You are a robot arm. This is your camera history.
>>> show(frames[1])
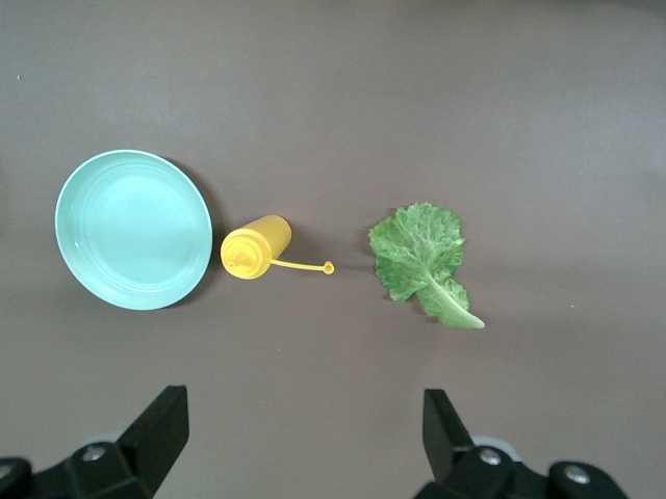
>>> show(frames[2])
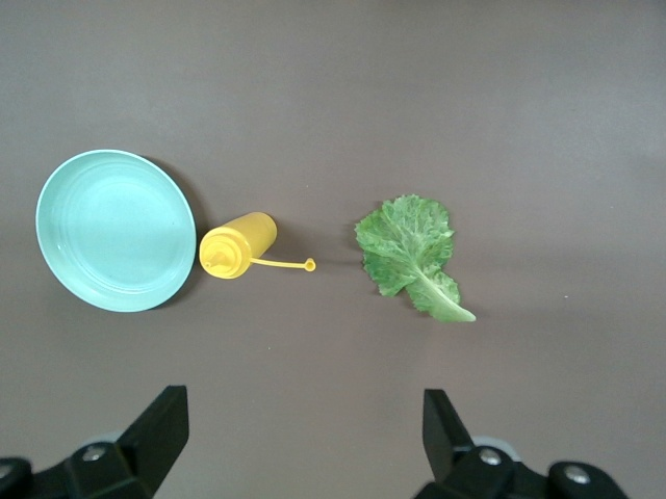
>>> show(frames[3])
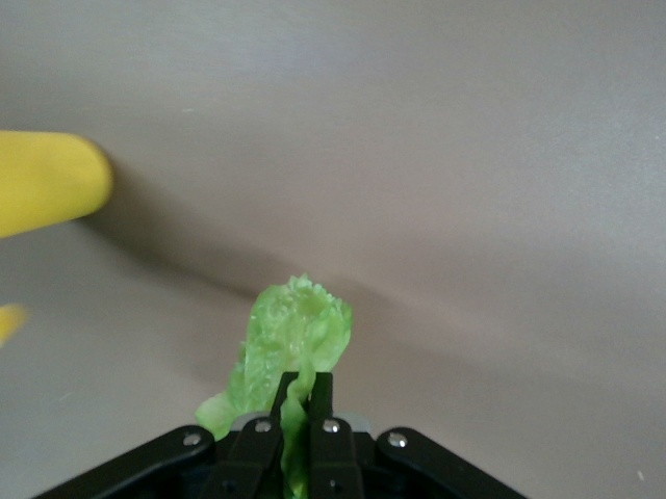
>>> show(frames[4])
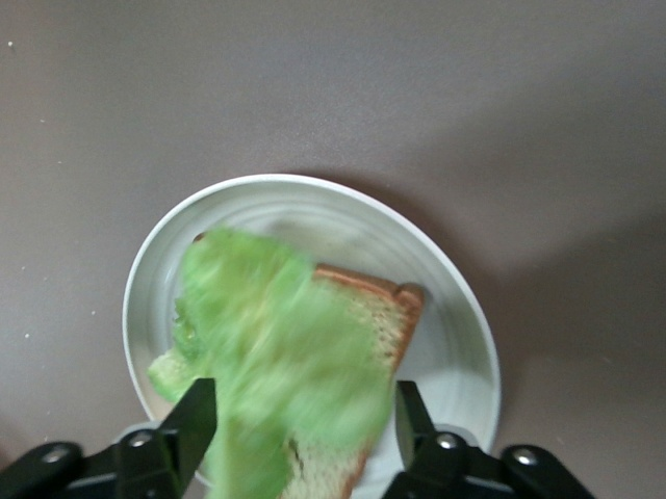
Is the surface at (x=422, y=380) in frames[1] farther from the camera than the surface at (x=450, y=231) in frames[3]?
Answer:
yes
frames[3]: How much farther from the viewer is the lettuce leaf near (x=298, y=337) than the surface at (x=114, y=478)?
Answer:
around 68 millimetres
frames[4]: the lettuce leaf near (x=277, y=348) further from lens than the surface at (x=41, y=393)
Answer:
no
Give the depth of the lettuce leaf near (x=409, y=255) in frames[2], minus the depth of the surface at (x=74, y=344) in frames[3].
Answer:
205 millimetres
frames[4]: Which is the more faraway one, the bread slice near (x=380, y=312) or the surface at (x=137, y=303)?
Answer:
the surface at (x=137, y=303)
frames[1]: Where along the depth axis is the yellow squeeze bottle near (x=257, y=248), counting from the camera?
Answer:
around 362 millimetres
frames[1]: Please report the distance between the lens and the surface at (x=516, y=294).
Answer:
around 507 millimetres
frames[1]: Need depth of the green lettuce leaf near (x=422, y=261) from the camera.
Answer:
around 484 millimetres
